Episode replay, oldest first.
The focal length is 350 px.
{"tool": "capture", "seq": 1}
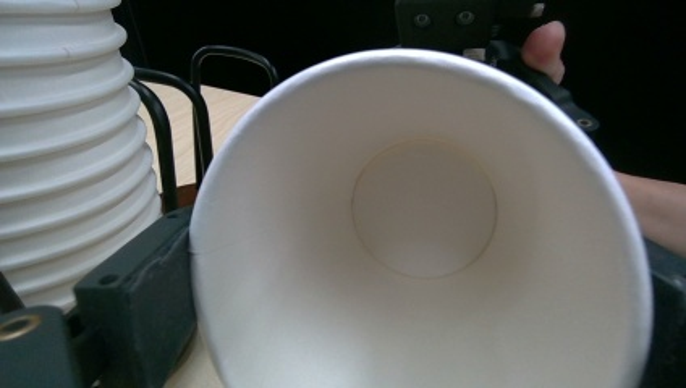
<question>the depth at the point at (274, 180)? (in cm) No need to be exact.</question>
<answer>roughly 8 cm</answer>
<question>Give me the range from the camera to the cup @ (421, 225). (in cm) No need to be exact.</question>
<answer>roughly 11 cm</answer>
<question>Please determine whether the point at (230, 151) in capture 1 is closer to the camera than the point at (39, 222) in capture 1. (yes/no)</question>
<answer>yes</answer>
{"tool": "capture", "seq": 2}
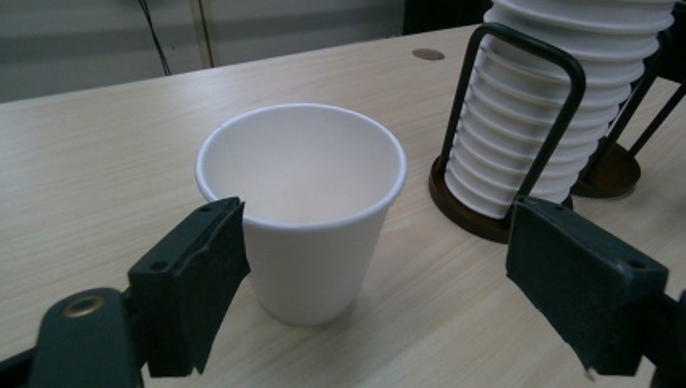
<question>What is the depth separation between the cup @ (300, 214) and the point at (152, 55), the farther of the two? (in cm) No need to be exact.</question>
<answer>roughly 107 cm</answer>
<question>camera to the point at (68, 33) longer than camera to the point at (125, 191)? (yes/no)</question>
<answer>yes</answer>
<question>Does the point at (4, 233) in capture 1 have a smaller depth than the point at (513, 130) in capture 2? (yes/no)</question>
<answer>yes</answer>
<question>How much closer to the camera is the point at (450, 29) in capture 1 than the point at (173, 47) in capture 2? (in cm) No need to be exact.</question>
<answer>112 cm</answer>
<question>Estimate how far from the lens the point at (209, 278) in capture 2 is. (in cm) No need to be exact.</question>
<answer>roughly 8 cm</answer>
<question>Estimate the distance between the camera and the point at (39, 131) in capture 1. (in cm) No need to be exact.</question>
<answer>roughly 10 cm</answer>
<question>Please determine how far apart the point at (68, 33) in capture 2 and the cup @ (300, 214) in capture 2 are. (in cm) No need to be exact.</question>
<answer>roughly 134 cm</answer>
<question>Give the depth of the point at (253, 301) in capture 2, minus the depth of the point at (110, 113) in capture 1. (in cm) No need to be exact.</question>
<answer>8 cm</answer>
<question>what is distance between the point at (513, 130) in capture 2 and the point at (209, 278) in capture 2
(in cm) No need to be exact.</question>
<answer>roughly 19 cm</answer>
